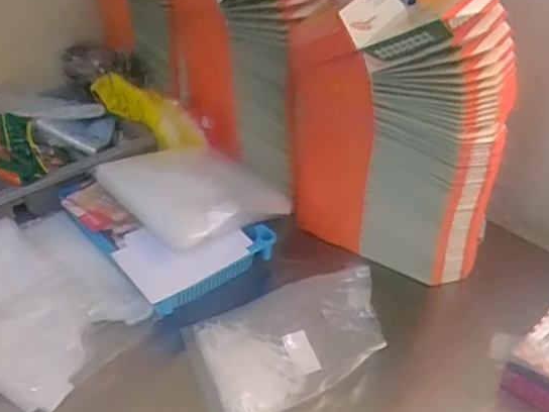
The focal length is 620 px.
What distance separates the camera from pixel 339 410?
0.74 meters

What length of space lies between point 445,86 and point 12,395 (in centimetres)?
59.1

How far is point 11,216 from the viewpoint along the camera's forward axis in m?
0.90

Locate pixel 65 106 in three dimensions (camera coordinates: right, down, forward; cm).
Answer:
(-35.8, -17.0, 102.2)

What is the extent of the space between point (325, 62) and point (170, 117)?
1.043 ft

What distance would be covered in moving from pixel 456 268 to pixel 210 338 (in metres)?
0.34

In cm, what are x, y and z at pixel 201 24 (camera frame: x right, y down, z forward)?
(-11.2, -27.3, 93.0)

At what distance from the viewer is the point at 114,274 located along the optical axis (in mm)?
795

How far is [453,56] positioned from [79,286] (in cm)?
52.4

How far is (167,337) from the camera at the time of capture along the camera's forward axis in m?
0.80

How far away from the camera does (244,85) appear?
3.216 ft

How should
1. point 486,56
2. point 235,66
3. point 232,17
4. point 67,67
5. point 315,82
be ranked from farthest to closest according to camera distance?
point 67,67, point 235,66, point 232,17, point 315,82, point 486,56

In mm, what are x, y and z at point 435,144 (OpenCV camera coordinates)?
(182, -70, 740)

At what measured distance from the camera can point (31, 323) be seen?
27.05 inches

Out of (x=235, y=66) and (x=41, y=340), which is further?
(x=235, y=66)

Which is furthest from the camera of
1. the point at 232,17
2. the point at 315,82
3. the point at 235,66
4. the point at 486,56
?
the point at 235,66

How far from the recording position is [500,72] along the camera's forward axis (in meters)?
0.69

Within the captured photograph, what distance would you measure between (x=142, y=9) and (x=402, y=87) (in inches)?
22.11

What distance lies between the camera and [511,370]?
69.9cm

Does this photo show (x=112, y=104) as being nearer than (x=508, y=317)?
No

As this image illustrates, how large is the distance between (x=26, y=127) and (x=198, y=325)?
40.4 centimetres

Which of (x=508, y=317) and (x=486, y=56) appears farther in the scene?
(x=508, y=317)

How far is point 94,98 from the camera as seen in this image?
1.03m
